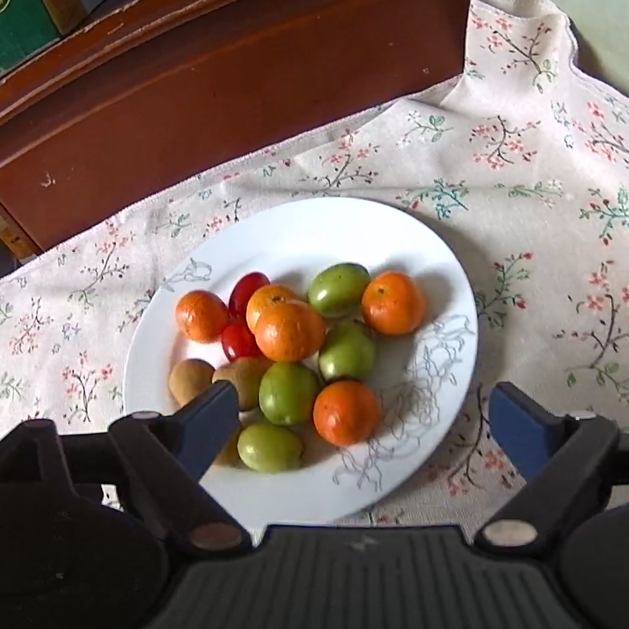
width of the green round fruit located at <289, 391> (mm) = 28
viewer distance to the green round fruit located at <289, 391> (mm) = 221
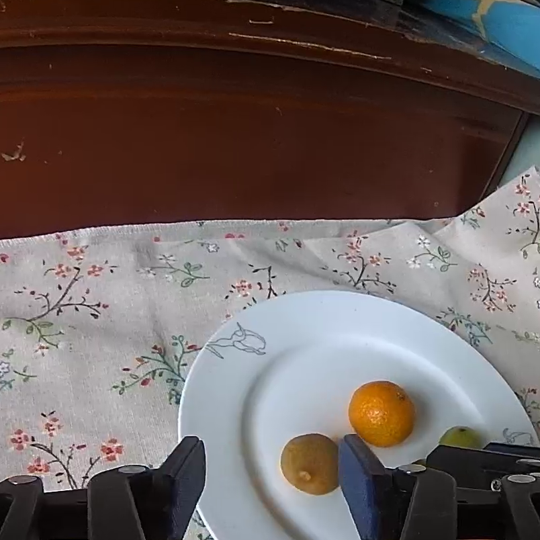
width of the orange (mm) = 33
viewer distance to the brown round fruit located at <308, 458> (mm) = 217
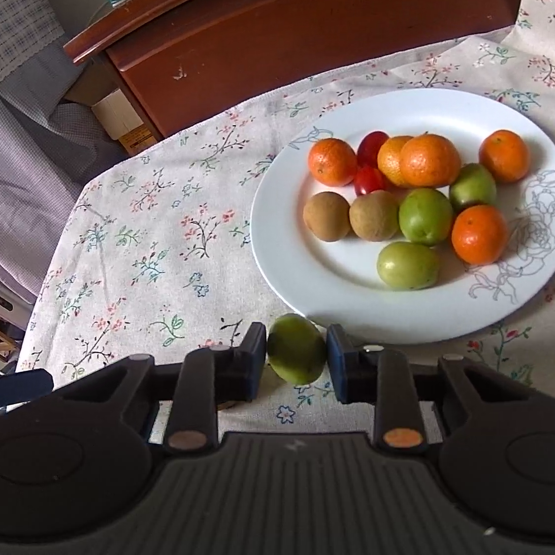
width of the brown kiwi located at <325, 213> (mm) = 26
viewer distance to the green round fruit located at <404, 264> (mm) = 168
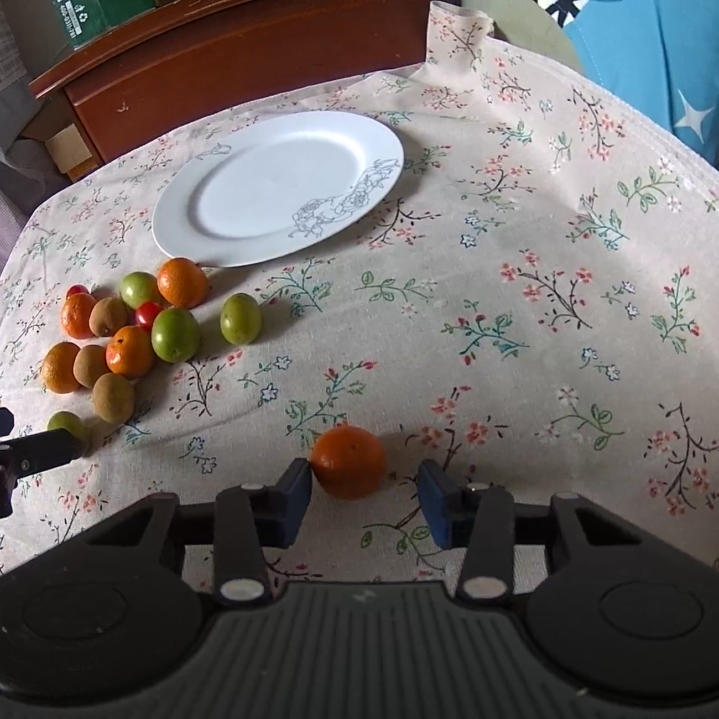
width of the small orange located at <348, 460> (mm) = 25
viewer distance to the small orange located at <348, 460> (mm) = 134
